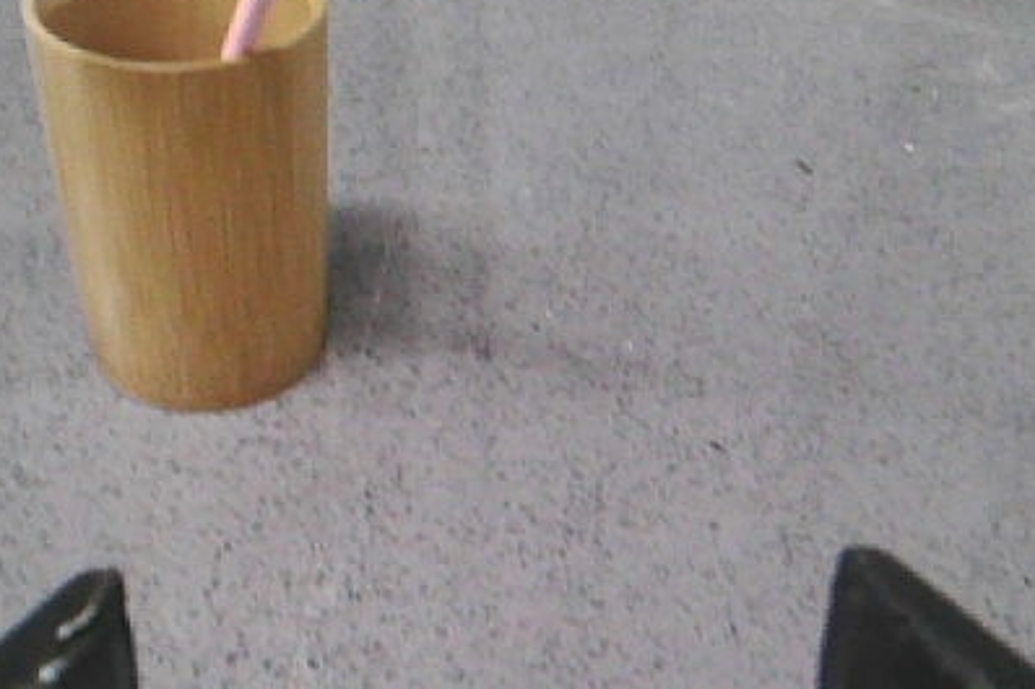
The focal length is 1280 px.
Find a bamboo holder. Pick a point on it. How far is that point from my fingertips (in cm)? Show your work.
Where the fingertips would meet: pixel (507, 656), depth ≈ 11.7 cm
Bamboo holder: pixel (191, 154), depth ≈ 34.2 cm
Ahead = object depth - fingertip depth = 34.2 - 11.7 = 22.5 cm
Right of the fingertips ≈ -7.9 cm
Down from the fingertips ≈ -7.2 cm
Straight-line distance = √(ahead² + right² + down²) = √(22.5² + (-7.9)² + (-7.2)²) = 24.9 cm
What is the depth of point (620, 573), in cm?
37.8
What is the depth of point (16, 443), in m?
0.397
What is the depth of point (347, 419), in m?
0.416
